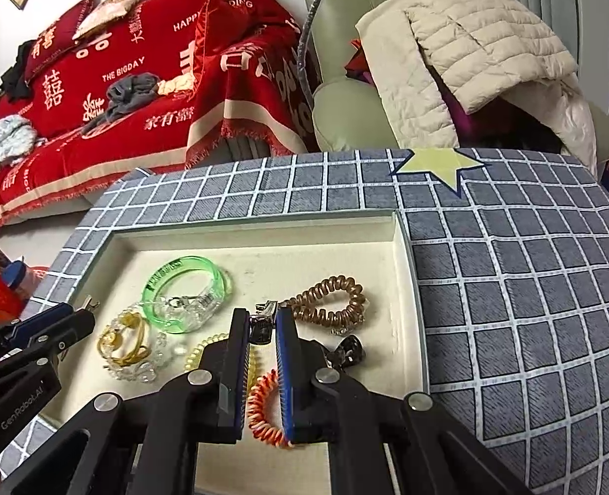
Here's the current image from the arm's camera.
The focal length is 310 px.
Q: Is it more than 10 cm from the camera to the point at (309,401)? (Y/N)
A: N
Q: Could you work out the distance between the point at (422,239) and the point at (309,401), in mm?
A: 219 mm
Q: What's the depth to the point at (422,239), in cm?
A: 26.2 cm
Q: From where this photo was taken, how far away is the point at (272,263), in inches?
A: 10.5 in
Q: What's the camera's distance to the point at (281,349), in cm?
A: 9.7 cm
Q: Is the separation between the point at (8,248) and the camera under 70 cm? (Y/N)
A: N
